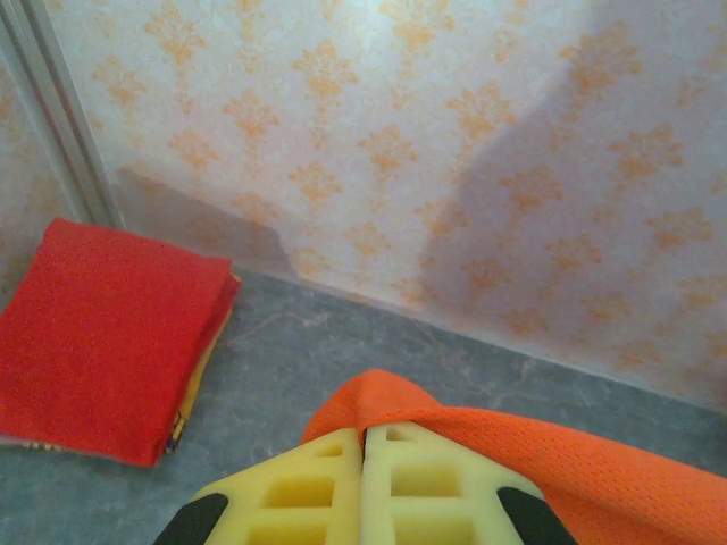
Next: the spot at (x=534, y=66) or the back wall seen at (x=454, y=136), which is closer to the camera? The spot at (x=534, y=66), by the look of it.
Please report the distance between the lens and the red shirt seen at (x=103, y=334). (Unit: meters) Looks like 0.428 m.
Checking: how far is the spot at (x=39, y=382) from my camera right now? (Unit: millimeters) Estimated at 407 mm.
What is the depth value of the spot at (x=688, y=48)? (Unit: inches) Approximately 12.5 in.
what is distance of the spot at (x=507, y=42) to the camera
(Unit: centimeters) Approximately 34.3 cm.
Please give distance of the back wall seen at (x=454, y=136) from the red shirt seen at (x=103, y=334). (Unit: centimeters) 38.2 cm
